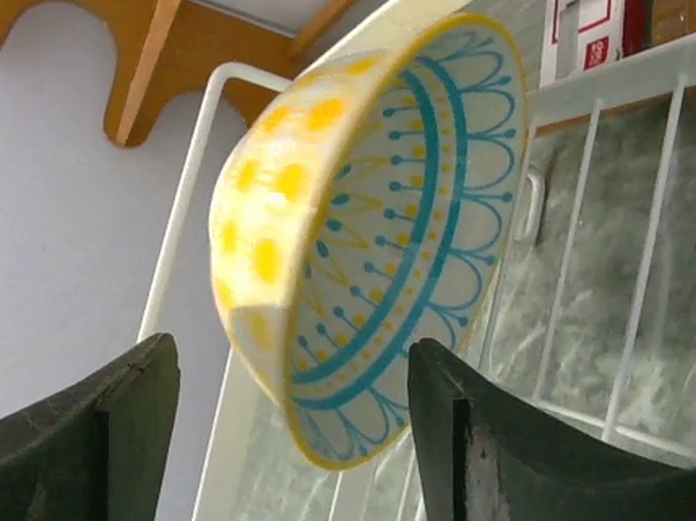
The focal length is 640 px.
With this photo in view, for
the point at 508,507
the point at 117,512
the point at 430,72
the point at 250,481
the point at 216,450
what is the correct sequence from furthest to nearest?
the point at 250,481 → the point at 216,450 → the point at 430,72 → the point at 117,512 → the point at 508,507

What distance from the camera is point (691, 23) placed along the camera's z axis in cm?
16.7

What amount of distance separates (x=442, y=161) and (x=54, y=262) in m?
0.501

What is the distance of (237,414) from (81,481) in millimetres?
141

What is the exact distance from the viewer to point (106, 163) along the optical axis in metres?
0.601

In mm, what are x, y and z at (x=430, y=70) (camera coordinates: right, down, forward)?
(21, -48, 164)

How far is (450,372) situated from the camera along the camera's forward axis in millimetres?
116

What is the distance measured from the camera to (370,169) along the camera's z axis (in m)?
0.184

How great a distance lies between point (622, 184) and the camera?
0.225 meters

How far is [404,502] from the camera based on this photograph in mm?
294

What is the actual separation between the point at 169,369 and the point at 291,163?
2.06 inches

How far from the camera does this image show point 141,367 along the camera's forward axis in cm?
11.8

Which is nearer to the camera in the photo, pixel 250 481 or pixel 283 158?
pixel 283 158

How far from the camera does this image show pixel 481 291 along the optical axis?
0.643 feet

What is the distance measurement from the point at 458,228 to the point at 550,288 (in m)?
0.074

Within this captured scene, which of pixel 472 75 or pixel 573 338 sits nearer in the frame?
pixel 472 75

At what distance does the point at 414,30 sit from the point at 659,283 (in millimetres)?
109

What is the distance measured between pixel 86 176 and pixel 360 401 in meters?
0.506

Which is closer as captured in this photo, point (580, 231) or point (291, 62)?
point (580, 231)

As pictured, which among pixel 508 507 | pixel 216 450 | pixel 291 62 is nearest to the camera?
pixel 508 507

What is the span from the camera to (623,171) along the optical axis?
0.226 m

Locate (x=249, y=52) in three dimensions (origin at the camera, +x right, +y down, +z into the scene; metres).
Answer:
(-0.095, -0.198, 0.609)

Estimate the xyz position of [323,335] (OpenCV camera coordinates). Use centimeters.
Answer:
(-0.7, 2.1, 17.6)
